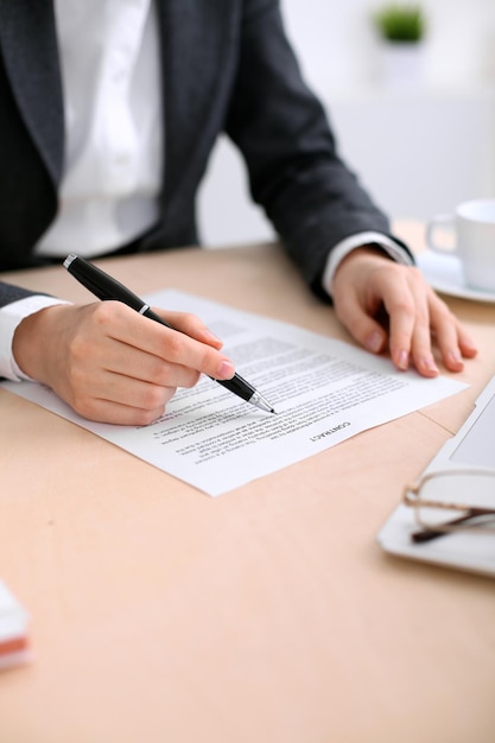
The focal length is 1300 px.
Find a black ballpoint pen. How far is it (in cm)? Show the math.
Position in the image: (140, 306)
Opposite edges: (67, 259), (273, 411)
Span in the image = sqrt((273 - 67)**2 + (411 - 259)**2) = 256 px
Actual span ~ 13.0 cm
Depth = focal length * actual span / span in the image = 1300 * 13.0 / 256 = 66.0 cm
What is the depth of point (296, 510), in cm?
56.3
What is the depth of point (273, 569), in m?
0.529
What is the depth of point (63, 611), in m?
0.511
